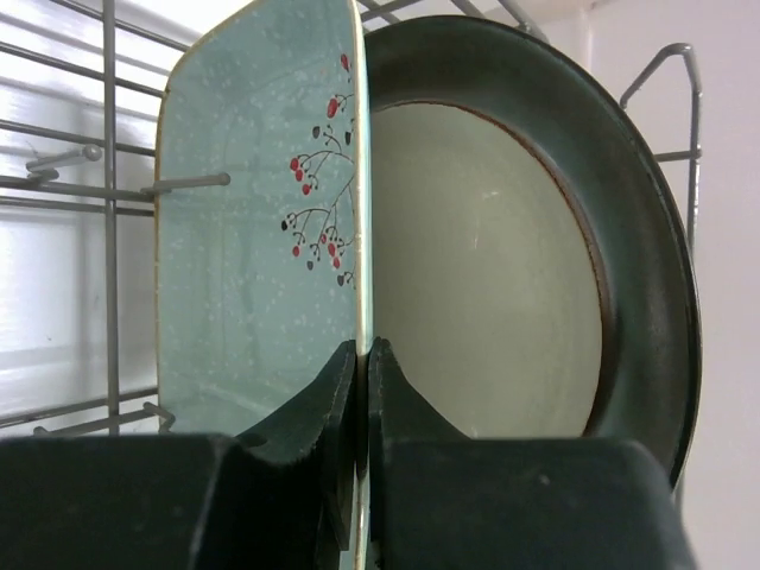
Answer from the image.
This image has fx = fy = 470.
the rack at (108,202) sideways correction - Left by 13.3cm.
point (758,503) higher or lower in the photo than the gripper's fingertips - Lower.
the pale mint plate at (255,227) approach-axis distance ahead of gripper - 6.3cm.
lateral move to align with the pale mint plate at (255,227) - Left by 4.7cm.
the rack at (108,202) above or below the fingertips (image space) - Above.
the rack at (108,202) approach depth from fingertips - 10.4cm.
